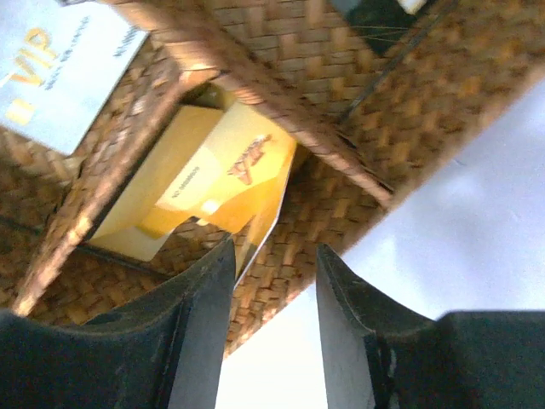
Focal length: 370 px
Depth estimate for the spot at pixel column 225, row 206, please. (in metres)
0.223
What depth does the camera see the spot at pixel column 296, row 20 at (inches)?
6.7
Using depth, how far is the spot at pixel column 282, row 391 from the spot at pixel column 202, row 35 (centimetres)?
23.7
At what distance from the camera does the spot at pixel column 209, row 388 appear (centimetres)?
10.3
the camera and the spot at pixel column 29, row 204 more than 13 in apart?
No.
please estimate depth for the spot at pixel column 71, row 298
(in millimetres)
197
